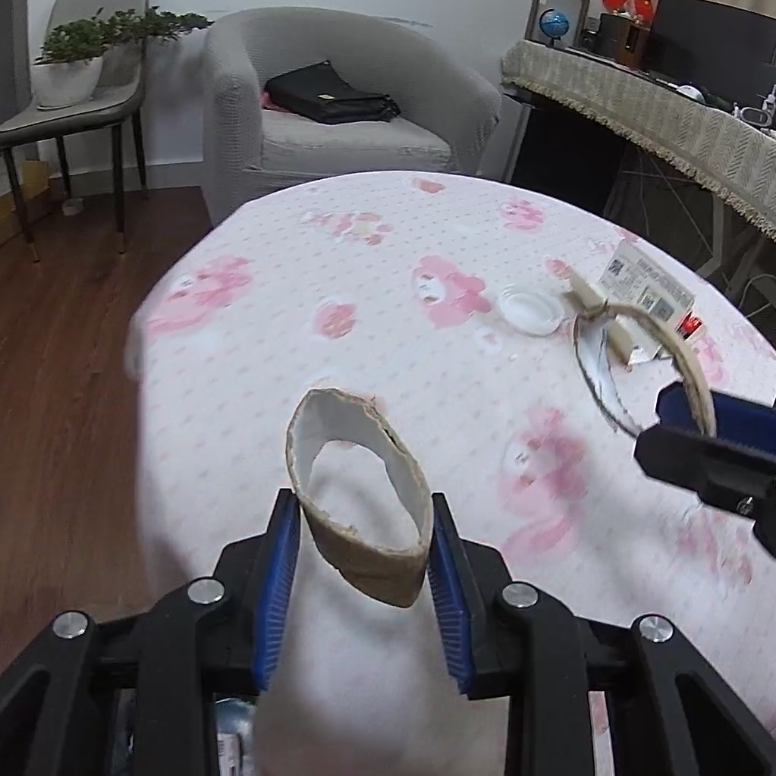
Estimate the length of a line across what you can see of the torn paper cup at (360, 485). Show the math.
Actual size ≈ 6.2 cm
Edge pixels: (321, 388), (408, 606)
Apparent size = √((408 - 321)² + (606 - 388)²) = 235 px
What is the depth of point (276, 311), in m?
0.233
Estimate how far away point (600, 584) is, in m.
0.148
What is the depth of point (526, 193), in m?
0.425
